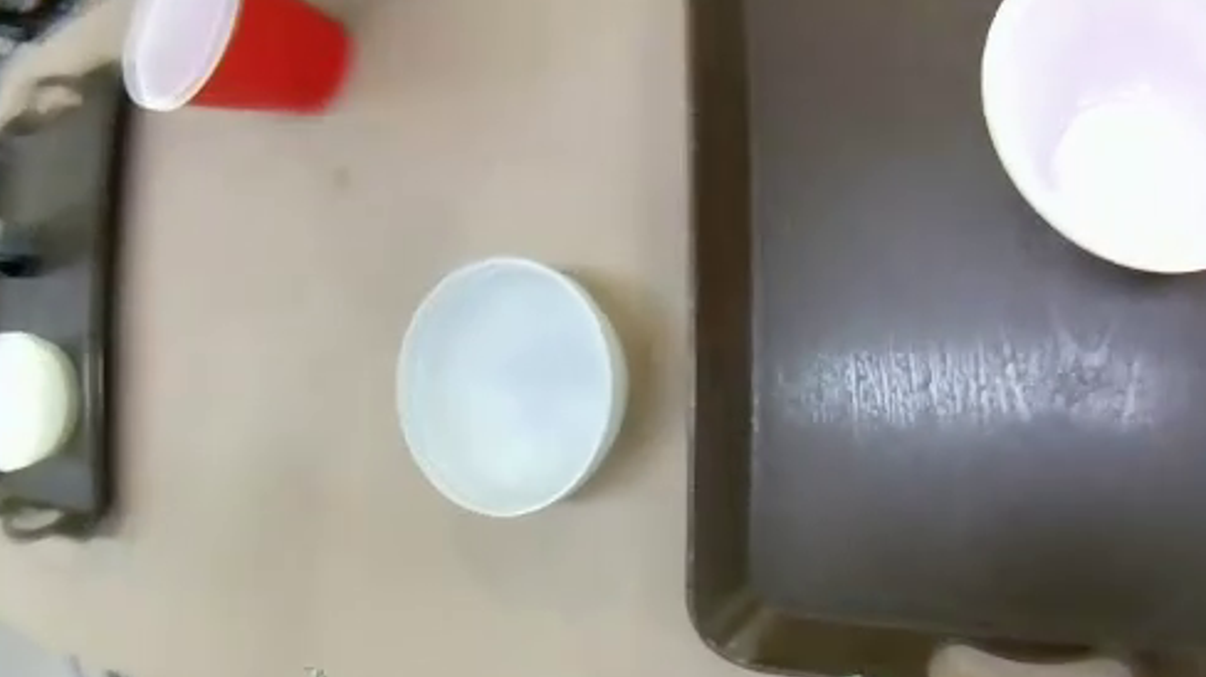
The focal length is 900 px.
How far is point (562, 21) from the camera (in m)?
0.41
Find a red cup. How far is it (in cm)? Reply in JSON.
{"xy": [218, 35], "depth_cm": 39.9}
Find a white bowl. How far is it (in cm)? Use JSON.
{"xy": [507, 369], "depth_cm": 43.5}
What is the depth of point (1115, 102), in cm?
27.8
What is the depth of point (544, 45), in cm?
41.9
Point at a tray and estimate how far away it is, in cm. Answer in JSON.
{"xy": [58, 154], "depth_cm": 65.7}
